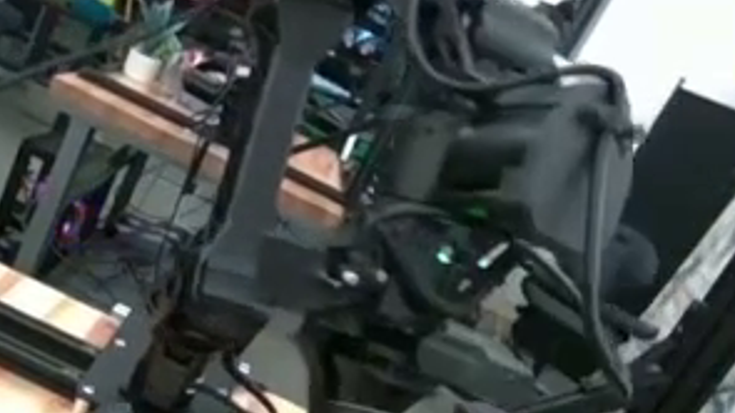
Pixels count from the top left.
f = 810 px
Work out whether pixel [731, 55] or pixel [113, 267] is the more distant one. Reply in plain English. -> From the camera's viewpoint, the farther of pixel [731, 55] and pixel [113, 267] is pixel [731, 55].
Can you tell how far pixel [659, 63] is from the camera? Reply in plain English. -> Along the camera's viewing axis, pixel [659, 63] is 4.54 meters out.
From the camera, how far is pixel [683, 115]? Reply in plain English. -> The distance from the camera to pixel [683, 115] is 4.11 meters.
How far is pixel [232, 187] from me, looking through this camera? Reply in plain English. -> Measured from the camera, pixel [232, 187] is 0.63 meters away.
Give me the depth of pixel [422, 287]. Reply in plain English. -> Along the camera's viewing axis, pixel [422, 287] is 0.42 meters out.
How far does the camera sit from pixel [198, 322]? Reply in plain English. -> Judging by eye, pixel [198, 322] is 0.60 meters from the camera.
